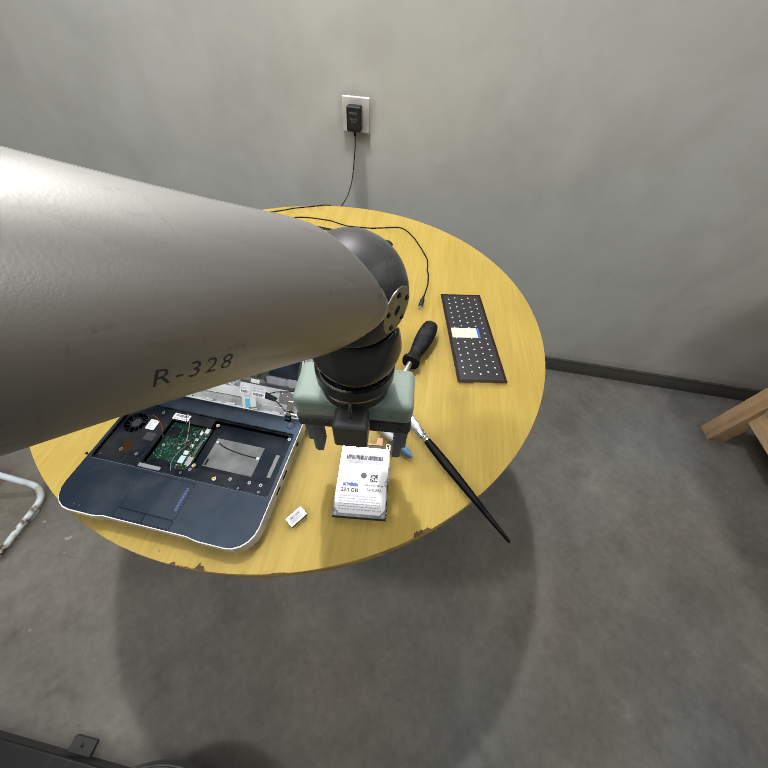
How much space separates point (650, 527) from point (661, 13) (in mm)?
1477

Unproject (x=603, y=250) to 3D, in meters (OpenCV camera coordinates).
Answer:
(0.786, -0.478, 1.112)

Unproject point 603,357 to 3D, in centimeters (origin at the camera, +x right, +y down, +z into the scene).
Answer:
(105.1, -12.7, 148.6)

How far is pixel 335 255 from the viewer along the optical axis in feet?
0.459

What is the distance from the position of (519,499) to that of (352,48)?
1510 mm

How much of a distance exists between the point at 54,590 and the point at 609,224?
6.973 ft

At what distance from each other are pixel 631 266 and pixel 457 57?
0.892 m

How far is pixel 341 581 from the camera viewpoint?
3.283 feet

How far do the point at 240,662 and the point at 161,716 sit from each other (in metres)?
0.202

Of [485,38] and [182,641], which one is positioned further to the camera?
[182,641]

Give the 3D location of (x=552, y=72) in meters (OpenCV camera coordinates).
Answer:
(0.434, -0.802, 0.799)

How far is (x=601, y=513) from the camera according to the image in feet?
3.828

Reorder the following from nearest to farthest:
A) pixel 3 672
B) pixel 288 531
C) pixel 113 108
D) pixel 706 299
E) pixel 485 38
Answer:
pixel 288 531, pixel 485 38, pixel 3 672, pixel 113 108, pixel 706 299

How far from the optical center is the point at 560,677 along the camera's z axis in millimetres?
884

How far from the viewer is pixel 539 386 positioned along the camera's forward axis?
56.2cm

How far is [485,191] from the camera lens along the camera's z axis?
103.5 cm

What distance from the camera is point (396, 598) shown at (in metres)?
0.980

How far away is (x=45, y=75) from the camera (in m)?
1.004

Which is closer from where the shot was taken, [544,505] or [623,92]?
[623,92]

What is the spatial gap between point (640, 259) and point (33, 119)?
7.335ft

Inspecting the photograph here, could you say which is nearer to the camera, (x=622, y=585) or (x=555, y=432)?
(x=622, y=585)

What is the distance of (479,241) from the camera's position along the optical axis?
3.826 ft

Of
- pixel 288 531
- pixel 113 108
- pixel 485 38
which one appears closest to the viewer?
pixel 288 531
